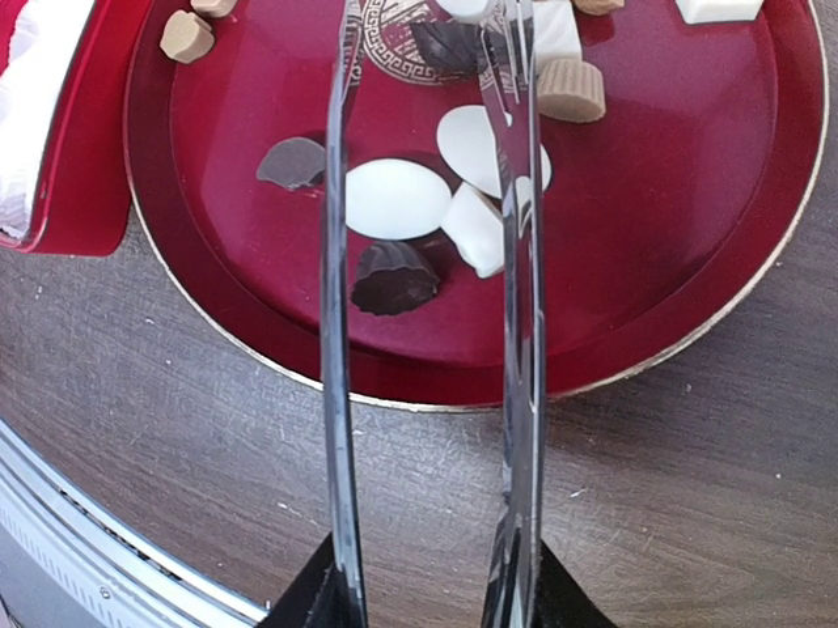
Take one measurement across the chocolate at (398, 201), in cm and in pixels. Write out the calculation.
Real size ≈ 2.8 cm
Edges: (398, 158), (398, 240)
Size in pixels = 240 - 158 = 82 px
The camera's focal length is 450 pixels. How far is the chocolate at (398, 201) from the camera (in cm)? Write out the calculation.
Depth = focal length × real size / size in pixels = 450 × 2.8 / 82 = 15.4 cm
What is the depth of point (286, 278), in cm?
17.1
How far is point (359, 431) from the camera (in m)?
0.17
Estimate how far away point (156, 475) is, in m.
0.20
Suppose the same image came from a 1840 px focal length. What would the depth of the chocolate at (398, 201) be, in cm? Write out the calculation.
Depth = focal length × real size / size in pixels = 1840 × 2.8 / 82 = 62.8 cm
